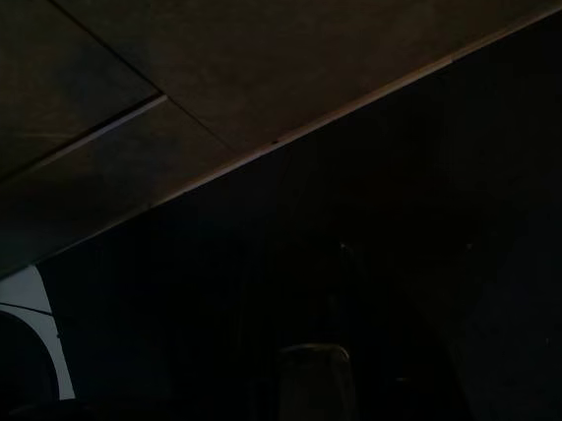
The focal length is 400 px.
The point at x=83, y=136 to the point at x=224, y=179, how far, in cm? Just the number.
31.0
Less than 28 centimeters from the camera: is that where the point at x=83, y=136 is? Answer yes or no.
No.
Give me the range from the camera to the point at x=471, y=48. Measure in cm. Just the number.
57.8
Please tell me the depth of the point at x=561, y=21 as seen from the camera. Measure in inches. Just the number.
22.5
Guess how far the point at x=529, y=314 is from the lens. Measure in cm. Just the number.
56.6
